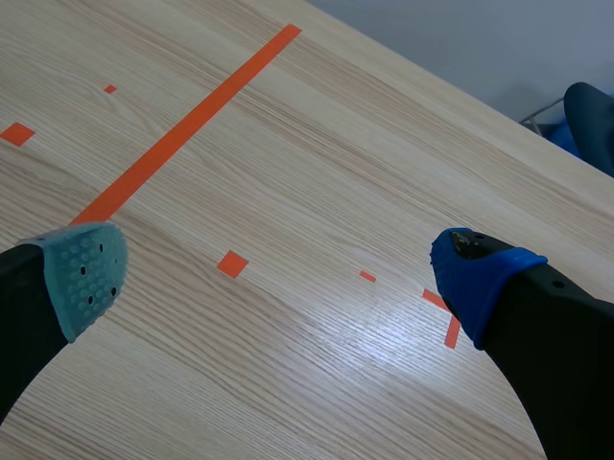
> Is the small tape square at (230, 264) farther from the camera than the point at (185, 25), or is it the other way around?
A. the small tape square at (230, 264)
B. the point at (185, 25)
B.
> What's the distance from my viewpoint to the point at (43, 254)?
A. 12.0 centimetres
B. 3.8 centimetres
C. 5.6 centimetres
D. 8.2 centimetres
D.
> depth check: the point at (503, 233) vs the point at (231, 185), which is farther
A. the point at (231, 185)
B. the point at (503, 233)
B.
> Compute the depth of the point at (59, 137) in camera coordinates.
A. 56.9 centimetres
B. 32.4 centimetres
B.
